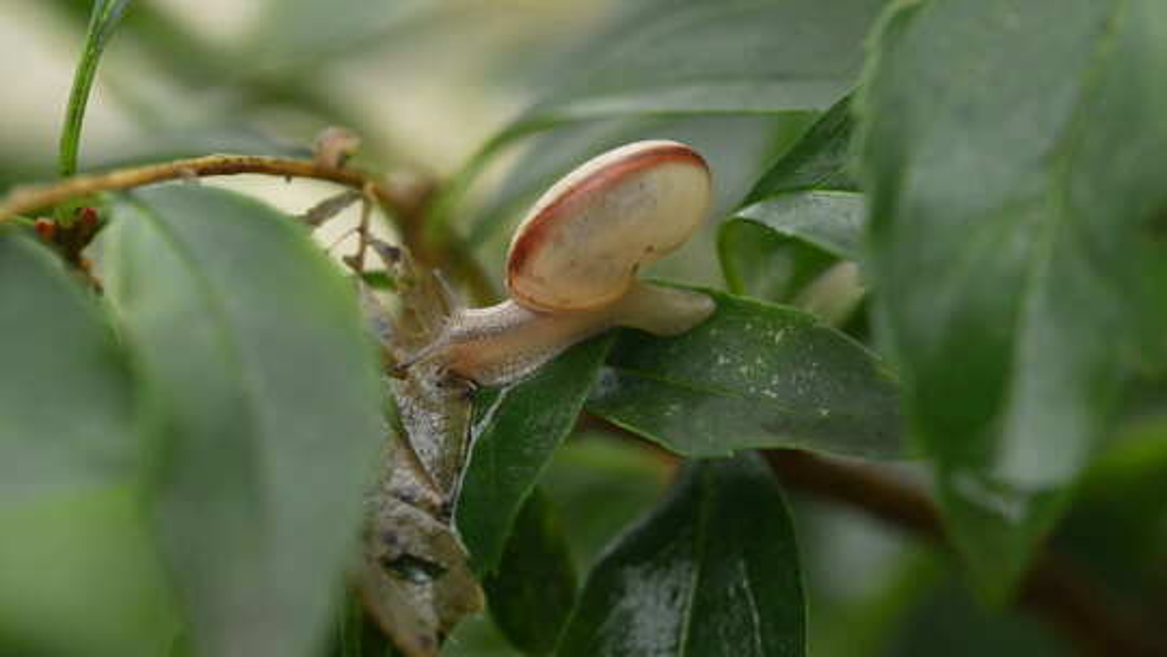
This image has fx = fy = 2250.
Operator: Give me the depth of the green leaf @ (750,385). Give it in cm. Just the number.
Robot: 15.3
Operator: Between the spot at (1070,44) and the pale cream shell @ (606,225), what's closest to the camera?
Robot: spot at (1070,44)
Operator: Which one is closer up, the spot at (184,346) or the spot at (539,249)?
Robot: spot at (184,346)
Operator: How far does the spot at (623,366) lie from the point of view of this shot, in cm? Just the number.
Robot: 16.0
